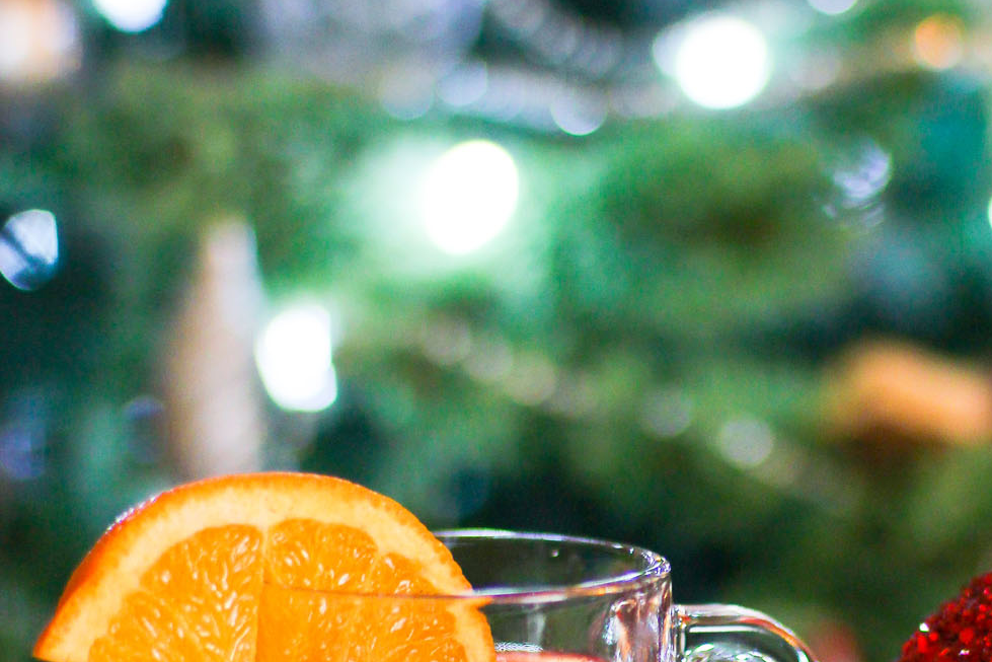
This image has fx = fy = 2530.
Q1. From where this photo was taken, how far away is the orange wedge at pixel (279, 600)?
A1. Approximately 17.2in.

